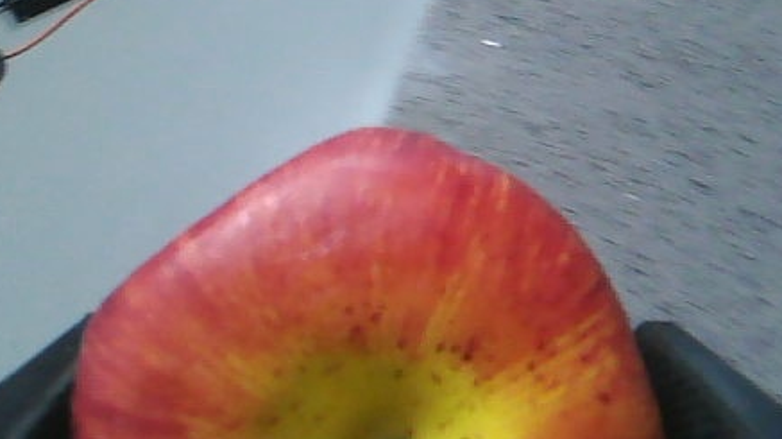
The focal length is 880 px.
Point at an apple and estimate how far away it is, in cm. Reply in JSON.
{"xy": [362, 402], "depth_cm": 9.2}
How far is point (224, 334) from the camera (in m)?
0.091
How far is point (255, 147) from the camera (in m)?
1.479
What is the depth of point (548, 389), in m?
0.092
